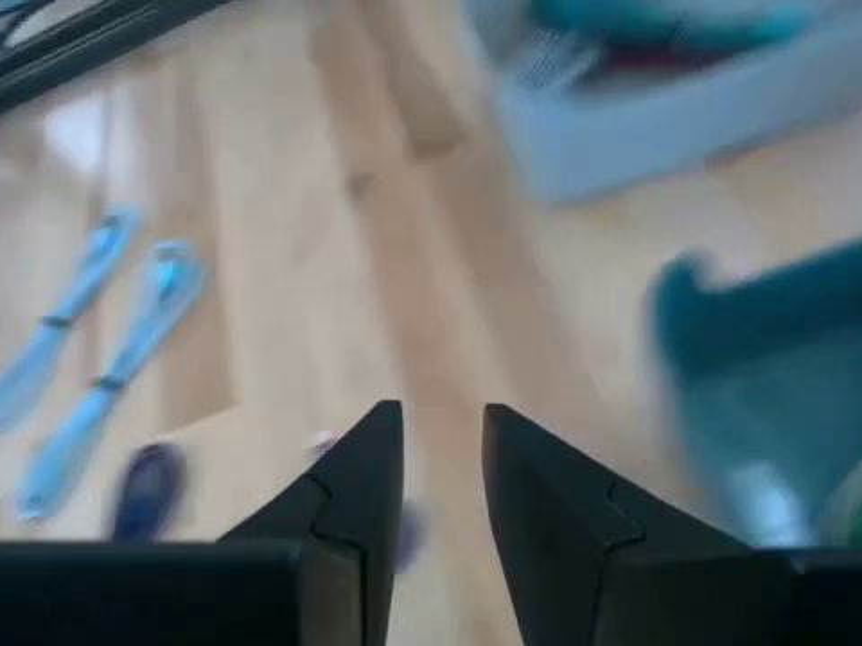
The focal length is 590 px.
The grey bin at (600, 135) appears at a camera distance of 25.6 centimeters.
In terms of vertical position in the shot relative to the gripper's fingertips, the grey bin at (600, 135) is further up.
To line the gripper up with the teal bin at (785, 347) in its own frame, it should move 14.2 centimeters right and 3.1 centimeters down.
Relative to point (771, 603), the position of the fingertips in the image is higher.
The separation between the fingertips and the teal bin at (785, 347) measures 18.4 centimeters.
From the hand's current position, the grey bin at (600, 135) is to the right.
